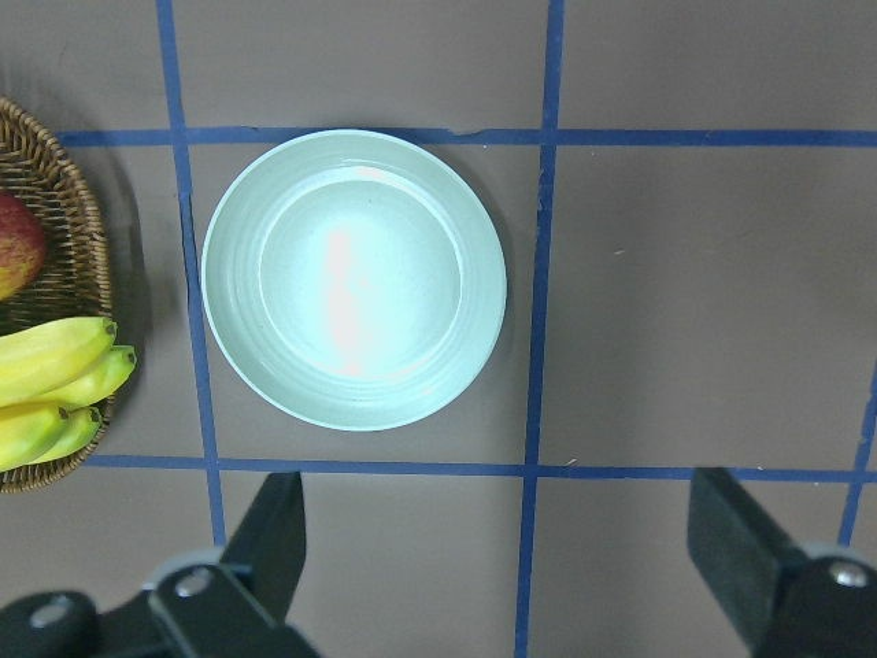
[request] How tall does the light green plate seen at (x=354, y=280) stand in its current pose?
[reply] 0.9 in
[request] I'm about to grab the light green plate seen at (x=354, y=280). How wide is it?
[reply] 7.7 in
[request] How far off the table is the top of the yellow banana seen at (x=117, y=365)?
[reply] 3.1 in
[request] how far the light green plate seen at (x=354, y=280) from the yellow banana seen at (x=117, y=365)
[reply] 6.1 in
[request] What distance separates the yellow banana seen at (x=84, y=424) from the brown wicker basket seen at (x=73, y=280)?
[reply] 3.9 in
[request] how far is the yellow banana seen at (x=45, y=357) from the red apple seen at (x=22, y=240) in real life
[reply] 3.4 in
